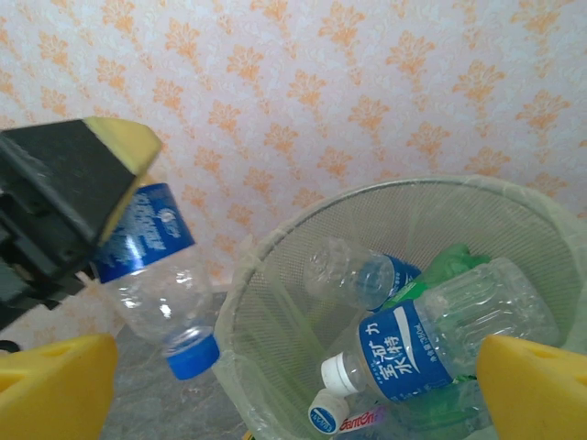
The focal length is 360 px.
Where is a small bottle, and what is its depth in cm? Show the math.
Pixel: (353, 275)
Edge pixels: (350, 304), (369, 249)
Size in the image = √((369 - 350)² + (304 - 249)²) = 58 px
Actual size ≈ 5.9 cm
Distance = focal length × actual size / size in the image = 360 × 5.9 / 58 = 36.6 cm
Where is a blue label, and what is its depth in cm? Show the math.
Pixel: (406, 368)
Edge pixels: (369, 370), (428, 340)
Size in the image = √((428 - 369)² + (370 - 340)²) = 66 px
Actual size ≈ 4.6 cm
Distance = focal length × actual size / size in the image = 360 × 4.6 / 66 = 25.1 cm
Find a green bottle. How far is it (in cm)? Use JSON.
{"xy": [455, 260], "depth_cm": 33.8}
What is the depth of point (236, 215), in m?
0.694
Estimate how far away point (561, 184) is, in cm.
51.5
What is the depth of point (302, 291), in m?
0.379
